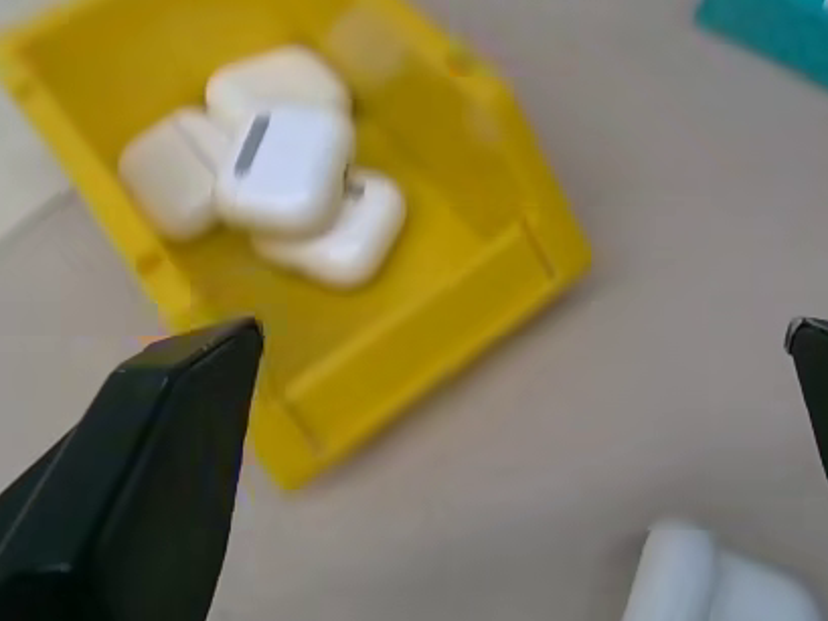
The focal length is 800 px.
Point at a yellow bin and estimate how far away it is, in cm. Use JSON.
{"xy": [452, 116], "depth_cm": 23.5}
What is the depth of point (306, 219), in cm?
25.0
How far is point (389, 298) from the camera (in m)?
0.27
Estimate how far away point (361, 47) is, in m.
0.26
